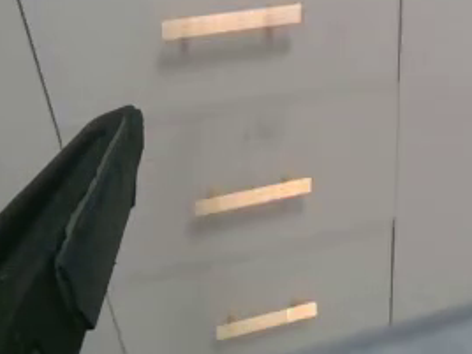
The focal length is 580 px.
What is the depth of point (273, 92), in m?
0.700
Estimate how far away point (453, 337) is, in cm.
107.6
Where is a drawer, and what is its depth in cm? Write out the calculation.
Pixel: (175, 309)
Edge pixels: (123, 338), (388, 279)
Apparent span = sqrt((388 - 123)^2 + (338 - 279)^2) = 271 px
True span: about 40.2 cm
Depth = focal length * true span / apparent span = 580 * 40.2 / 271 = 86.0 cm
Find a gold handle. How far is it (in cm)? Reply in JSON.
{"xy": [300, 312], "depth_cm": 87.6}
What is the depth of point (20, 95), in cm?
61.2
